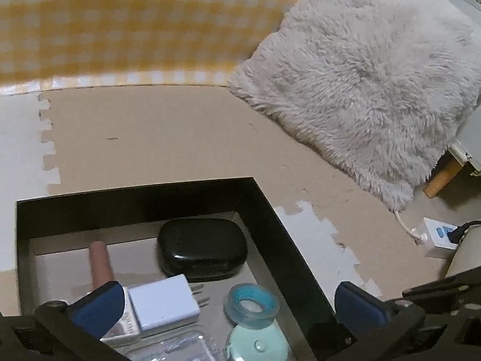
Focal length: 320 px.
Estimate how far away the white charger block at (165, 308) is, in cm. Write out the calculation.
Actual span ≈ 3.7 cm
Endpoints: (158, 281), (171, 328)
Span in the image = sqrt((171 - 158)^2 + (328 - 281)^2) = 49 px
Distance from the camera = focal length * actual span / span in the image = 320 * 3.7 / 49 = 24.2 cm
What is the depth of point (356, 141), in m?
0.44
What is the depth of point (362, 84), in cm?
40.9
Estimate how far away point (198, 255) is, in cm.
25.8
